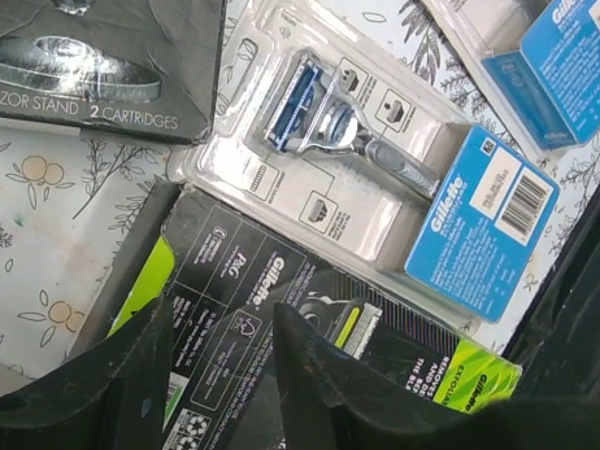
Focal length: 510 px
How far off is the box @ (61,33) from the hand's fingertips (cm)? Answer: 9.6 cm
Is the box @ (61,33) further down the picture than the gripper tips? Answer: no
